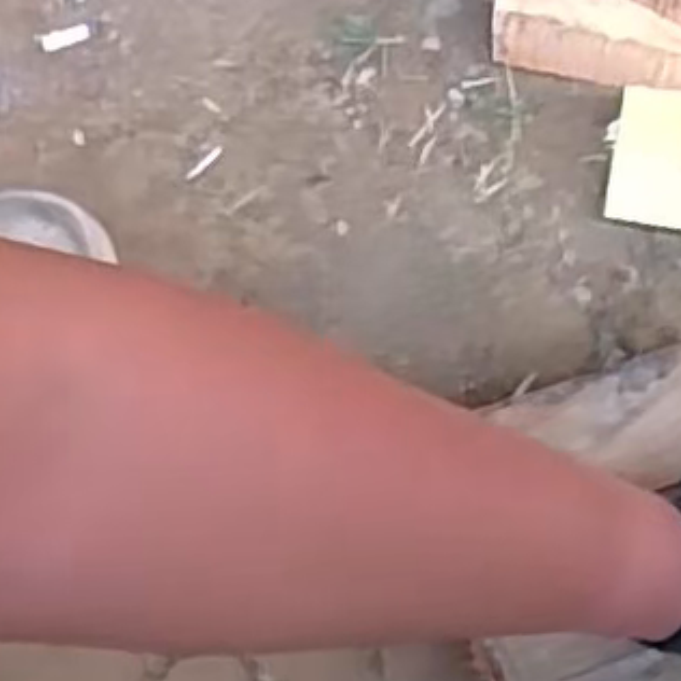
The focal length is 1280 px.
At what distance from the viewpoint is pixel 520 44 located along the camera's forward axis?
0.690m

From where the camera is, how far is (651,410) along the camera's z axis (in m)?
0.548

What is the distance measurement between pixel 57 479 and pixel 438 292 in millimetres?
396

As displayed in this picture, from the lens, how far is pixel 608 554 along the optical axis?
0.402 m

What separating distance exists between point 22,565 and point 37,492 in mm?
20

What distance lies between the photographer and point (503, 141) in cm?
69.9

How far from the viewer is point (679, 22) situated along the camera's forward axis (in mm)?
660

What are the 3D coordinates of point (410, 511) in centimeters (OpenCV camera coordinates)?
(2.0, 4.9, 36.5)

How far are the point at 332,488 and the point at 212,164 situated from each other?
393mm

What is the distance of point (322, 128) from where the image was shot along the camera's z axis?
2.378ft

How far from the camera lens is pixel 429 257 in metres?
0.682

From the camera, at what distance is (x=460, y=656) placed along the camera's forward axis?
0.584m

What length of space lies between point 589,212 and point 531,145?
2.02 inches

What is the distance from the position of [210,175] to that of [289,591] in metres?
0.393

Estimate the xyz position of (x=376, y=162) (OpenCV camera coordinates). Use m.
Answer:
(0.020, -0.096, 0.713)

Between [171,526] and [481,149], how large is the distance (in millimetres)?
421

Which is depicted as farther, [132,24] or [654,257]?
[132,24]

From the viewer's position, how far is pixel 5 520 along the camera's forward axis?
0.966ft

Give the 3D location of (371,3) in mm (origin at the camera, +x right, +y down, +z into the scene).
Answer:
(19, -188, 747)
